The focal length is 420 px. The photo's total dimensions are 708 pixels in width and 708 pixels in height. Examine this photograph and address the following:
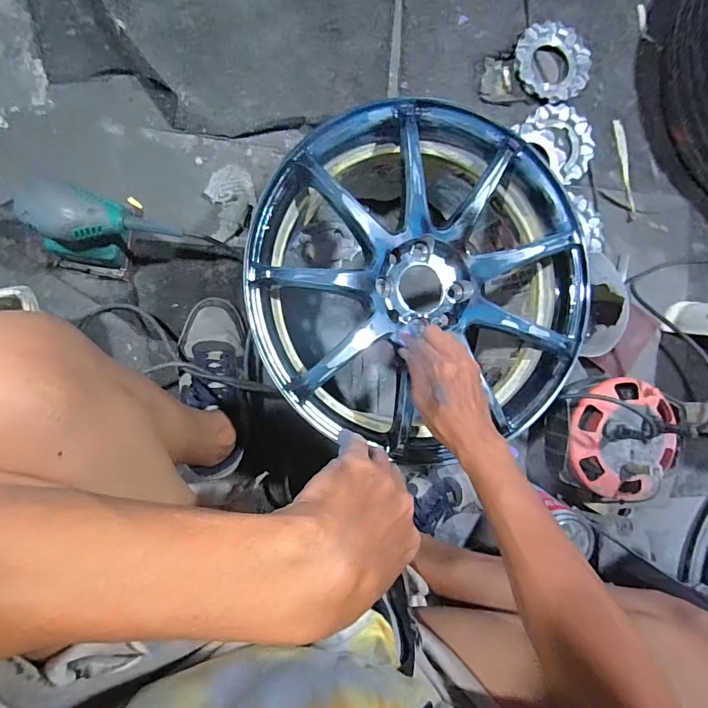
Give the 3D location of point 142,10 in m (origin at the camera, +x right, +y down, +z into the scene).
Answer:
(-0.311, -0.505, 0.627)

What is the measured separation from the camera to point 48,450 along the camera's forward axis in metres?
0.198

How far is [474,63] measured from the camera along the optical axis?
0.718m

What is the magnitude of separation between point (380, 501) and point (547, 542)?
19.9cm

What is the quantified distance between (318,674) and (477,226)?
63.0cm

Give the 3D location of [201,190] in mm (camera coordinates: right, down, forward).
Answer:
(-237, -253, 652)

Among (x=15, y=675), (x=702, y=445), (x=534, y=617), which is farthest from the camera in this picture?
(x=702, y=445)

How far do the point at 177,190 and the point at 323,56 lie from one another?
31.3 centimetres

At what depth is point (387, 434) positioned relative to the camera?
0.523 meters

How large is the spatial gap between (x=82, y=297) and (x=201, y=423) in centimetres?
31.2

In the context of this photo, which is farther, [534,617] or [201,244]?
[201,244]

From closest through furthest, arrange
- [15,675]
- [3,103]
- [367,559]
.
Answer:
[367,559] → [15,675] → [3,103]

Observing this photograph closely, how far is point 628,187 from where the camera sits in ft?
2.569

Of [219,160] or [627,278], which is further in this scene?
[627,278]

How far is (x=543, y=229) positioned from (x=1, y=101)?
790 millimetres

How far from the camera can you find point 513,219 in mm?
594

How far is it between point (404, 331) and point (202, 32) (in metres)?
0.554

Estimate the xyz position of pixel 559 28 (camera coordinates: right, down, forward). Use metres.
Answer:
(0.349, -0.553, 0.736)

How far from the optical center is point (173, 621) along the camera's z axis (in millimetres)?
162

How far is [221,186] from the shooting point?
2.148ft

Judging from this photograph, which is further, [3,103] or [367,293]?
[3,103]

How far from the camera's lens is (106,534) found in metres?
0.168

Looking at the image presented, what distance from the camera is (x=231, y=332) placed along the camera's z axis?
2.032ft
